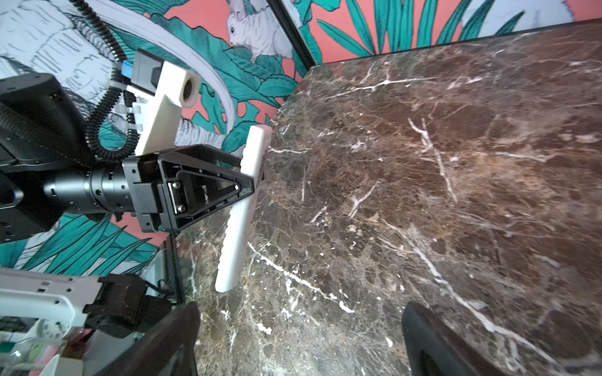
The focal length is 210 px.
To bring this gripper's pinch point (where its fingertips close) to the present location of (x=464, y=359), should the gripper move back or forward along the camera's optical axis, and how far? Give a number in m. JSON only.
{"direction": "back", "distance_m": 0.033}

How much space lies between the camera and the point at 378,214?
305 mm

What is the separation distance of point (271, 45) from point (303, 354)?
2.570 feet

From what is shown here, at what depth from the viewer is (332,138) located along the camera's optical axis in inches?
18.01

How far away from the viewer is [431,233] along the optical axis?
0.826 feet

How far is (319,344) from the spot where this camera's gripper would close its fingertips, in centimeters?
21.1

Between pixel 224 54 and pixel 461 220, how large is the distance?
70.4 centimetres

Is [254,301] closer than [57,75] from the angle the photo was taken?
Yes

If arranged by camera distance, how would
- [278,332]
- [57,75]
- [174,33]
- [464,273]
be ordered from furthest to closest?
[174,33]
[57,75]
[278,332]
[464,273]

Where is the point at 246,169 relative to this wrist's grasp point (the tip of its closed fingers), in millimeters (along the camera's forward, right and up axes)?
(108, -49, 73)

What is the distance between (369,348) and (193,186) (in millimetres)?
245

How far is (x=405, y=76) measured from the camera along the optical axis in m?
0.42

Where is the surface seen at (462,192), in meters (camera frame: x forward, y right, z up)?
(0.255, 0.198, 0.003)

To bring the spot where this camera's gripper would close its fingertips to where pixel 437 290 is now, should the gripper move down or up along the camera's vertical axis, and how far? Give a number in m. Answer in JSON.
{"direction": "down", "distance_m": 0.043}

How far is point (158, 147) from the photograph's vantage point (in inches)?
8.19

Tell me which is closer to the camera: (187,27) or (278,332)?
(278,332)

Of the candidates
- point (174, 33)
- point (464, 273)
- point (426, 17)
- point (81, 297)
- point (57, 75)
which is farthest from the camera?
point (174, 33)

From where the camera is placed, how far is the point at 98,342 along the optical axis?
611mm

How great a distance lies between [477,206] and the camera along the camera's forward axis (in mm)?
238

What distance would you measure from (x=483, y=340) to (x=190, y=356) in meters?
0.24

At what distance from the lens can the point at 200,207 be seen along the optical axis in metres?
0.21

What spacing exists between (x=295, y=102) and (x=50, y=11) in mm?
554

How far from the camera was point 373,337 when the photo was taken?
0.764ft

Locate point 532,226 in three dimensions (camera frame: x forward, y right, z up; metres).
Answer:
(0.204, 0.226, -0.028)

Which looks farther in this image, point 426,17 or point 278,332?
point 426,17

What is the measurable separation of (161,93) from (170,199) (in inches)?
3.49

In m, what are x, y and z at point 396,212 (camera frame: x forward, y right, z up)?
(0.291, 0.134, -0.023)
